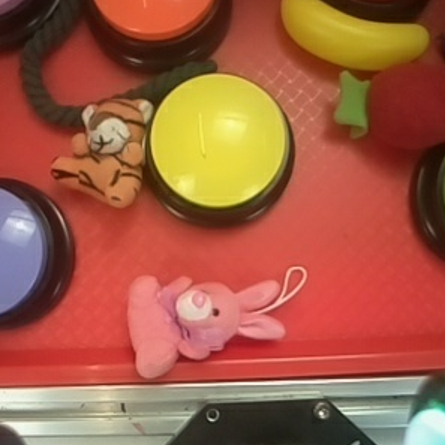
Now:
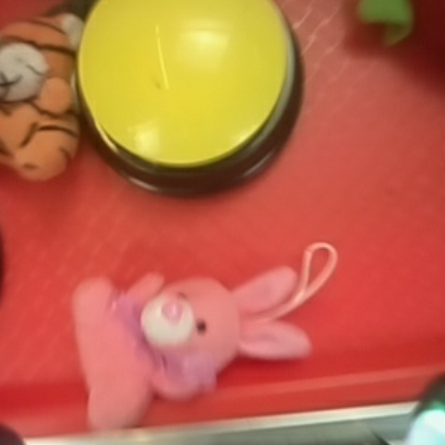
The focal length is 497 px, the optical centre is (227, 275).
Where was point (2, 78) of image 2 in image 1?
[100, 139]
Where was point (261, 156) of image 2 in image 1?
[262, 205]
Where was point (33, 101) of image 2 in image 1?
[117, 155]
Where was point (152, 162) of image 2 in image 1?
[192, 203]
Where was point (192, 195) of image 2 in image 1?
[213, 226]
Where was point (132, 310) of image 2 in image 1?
[170, 298]
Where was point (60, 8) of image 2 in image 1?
[136, 92]
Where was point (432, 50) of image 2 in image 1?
[381, 144]
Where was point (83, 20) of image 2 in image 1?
[154, 105]
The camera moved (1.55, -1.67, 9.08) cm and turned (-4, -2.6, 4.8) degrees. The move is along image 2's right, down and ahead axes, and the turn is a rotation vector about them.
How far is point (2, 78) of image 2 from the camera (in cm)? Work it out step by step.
Match in image 1: (100, 139)
Lens distortion: too large to triangulate
Depth ≈ 16.7 cm
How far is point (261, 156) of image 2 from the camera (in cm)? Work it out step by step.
Match in image 1: (262, 205)
Lens distortion: small
Without the rotation = (262, 205) rotated by (4, 2.6, -4.8) degrees = (278, 165)
Disparity in x = 278 − 261 = 17 px
Pixels from centre = 278 − 227 = 51 px
Depth = (focal length × move right − pixels from centre × move ahead) ÷ disparity = (497 × 1.55 − 51 × 9.08) ÷ 17 = (770.35 − 463.08) ÷ 17 = 307.27 ÷ 17 = 18.1 cm
